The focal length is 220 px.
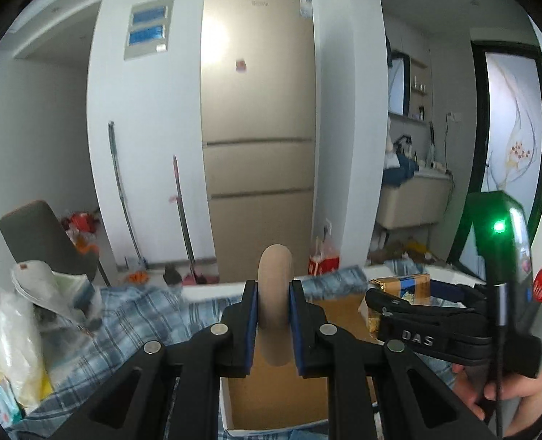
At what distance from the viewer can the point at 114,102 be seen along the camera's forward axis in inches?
42.49

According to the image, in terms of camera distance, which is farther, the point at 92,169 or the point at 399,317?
the point at 92,169

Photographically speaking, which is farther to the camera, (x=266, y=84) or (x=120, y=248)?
(x=120, y=248)

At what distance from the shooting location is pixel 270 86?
2.791 ft

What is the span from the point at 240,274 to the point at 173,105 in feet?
3.76

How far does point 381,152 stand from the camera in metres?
1.16

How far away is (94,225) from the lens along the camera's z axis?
2202 millimetres

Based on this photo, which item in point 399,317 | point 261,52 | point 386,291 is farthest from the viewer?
point 261,52

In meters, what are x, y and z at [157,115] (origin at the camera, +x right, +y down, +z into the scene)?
(-0.742, -0.694, 1.205)

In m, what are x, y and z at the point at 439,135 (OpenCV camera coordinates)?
(1.568, -0.816, 1.521)

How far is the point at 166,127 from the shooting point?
1.25 meters

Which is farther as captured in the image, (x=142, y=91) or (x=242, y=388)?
(x=142, y=91)

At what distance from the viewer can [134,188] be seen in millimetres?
1355

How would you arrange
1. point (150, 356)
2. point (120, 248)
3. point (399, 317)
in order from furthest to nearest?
point (120, 248)
point (399, 317)
point (150, 356)

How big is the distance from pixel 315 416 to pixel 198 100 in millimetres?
1543

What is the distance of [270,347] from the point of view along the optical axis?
11.3cm

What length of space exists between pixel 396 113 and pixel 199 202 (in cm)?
170.5

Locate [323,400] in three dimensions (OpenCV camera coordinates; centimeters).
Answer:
(6.6, 22.5, 20.4)

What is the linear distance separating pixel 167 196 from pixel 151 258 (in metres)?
0.55

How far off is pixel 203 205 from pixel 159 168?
41.8cm

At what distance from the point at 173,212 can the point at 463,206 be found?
2383mm

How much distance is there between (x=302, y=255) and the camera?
1.23m

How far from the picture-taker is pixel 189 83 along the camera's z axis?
1.17 metres
